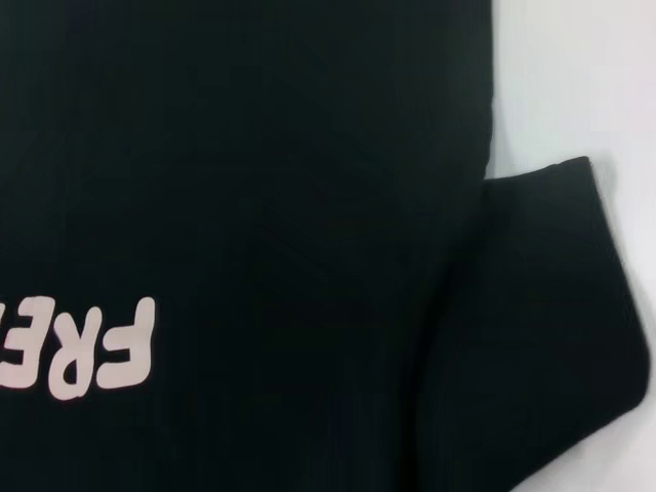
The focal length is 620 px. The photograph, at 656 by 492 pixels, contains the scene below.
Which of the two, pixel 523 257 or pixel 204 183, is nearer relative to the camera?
pixel 523 257

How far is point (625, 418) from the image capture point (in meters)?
0.221

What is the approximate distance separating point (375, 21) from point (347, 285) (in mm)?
150

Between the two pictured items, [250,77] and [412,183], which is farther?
[250,77]

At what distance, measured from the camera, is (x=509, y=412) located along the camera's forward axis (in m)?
0.236

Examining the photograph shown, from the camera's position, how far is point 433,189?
0.933ft

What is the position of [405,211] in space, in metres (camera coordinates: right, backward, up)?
(0.033, -0.286, 0.016)

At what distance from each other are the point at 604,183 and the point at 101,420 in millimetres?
263

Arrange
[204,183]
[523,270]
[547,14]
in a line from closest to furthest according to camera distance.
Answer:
[523,270], [547,14], [204,183]

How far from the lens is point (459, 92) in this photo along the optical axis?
0.977 feet

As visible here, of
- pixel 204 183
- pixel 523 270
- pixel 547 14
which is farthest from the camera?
pixel 204 183

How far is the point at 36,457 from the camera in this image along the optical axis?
330 mm

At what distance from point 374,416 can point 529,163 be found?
0.416ft

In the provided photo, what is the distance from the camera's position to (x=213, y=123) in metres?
0.362

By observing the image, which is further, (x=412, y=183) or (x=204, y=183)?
(x=204, y=183)

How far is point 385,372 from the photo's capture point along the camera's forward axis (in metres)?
0.262

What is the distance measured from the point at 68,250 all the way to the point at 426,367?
0.238 meters

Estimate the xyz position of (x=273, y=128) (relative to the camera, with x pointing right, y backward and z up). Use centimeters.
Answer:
(-3.4, -34.1, 6.5)

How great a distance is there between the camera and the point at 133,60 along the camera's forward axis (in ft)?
1.367

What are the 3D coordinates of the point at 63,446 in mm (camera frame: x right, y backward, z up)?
(-140, -324, -103)

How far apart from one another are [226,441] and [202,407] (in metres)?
0.022

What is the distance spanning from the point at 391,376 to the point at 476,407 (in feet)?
0.122

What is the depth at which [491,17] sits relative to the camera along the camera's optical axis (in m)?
0.307
